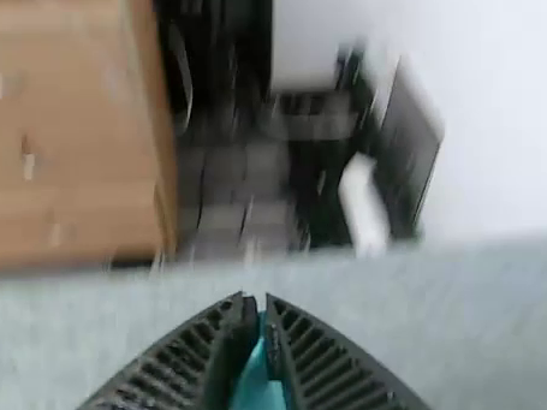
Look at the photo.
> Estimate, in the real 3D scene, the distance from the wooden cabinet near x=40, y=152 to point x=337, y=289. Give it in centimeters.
Roughly 86.0 cm.
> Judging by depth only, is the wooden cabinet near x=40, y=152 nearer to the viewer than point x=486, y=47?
Nope.
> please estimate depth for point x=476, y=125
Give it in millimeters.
Roughly 851 mm.
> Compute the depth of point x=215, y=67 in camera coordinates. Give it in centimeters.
Roughly 155.1 cm.
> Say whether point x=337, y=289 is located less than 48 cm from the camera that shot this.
Yep.
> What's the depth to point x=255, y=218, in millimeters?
Roughly 1377 mm.
